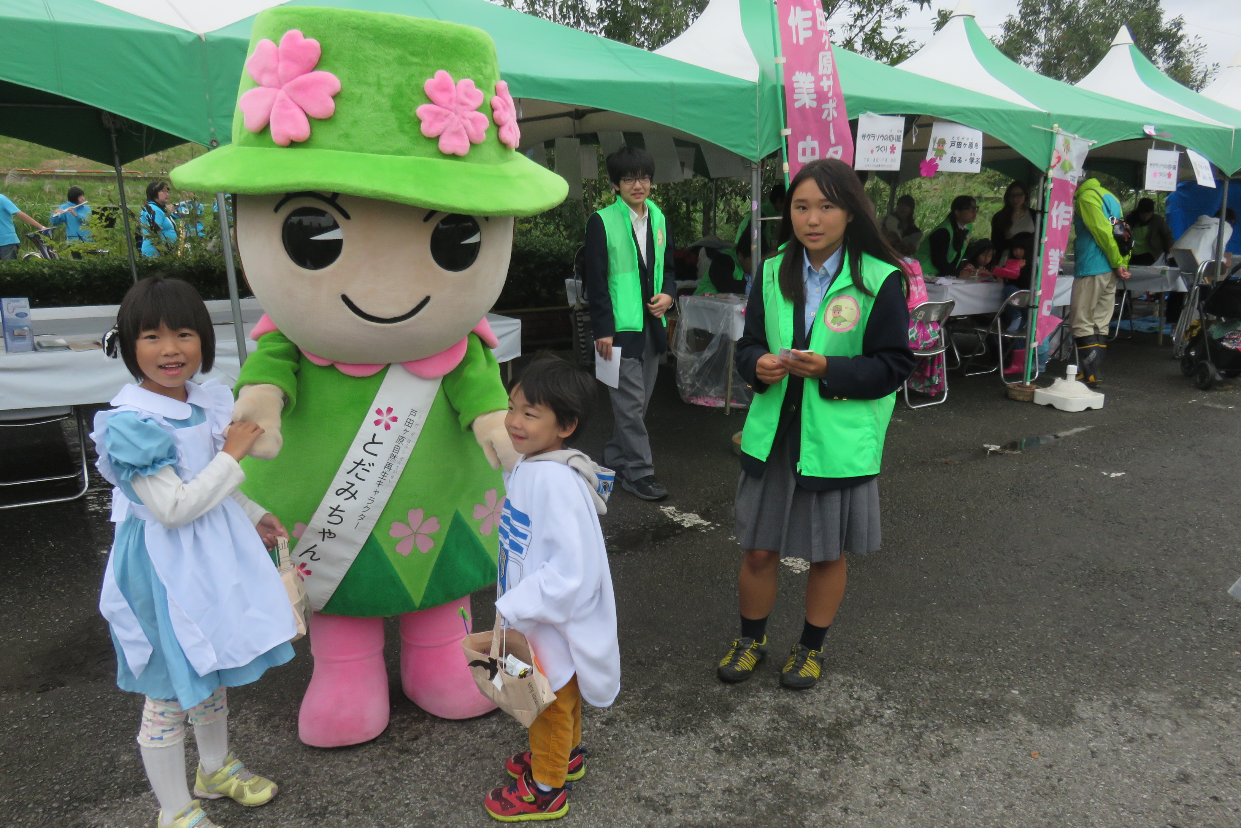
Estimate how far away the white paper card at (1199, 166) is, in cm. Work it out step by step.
Endpoints: (1187, 149), (1214, 188)
Physical size: about 43.3 cm
Size in the image = sqrt((1214 - 1187)^2 + (188 - 149)^2) = 47 px
Focal length: about 820 px
Depth = focal length * physical size / size in the image = 820 * 43.3 / 47 = 755.4 cm
